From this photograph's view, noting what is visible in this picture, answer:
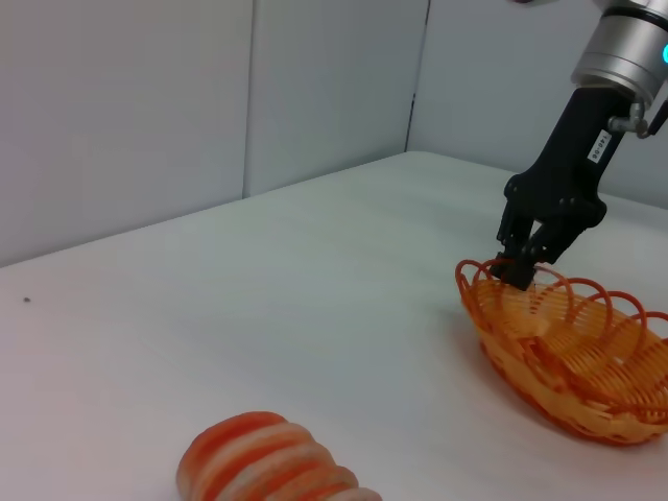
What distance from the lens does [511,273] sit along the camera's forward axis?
43.4cm

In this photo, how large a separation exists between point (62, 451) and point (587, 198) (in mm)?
335

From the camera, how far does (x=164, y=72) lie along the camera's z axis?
0.536 metres

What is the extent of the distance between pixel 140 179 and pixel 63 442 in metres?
0.291

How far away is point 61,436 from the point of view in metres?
0.309

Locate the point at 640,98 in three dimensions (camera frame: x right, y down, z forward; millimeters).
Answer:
(193, -95, 395)

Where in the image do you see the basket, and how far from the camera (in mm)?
(569,351), 421 mm

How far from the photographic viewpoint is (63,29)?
1.472 ft

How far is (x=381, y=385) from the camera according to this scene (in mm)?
381

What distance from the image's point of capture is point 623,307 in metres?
0.521

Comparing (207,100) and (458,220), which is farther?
(458,220)

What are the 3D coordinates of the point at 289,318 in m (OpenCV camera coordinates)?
(-0.026, 0.046, 0.444)

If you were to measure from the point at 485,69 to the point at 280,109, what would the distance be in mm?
357

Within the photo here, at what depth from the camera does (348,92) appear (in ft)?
2.608

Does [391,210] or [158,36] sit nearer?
[158,36]

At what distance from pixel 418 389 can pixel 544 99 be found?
0.611 meters

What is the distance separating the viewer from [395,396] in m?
0.372

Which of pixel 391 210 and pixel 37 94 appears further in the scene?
pixel 391 210
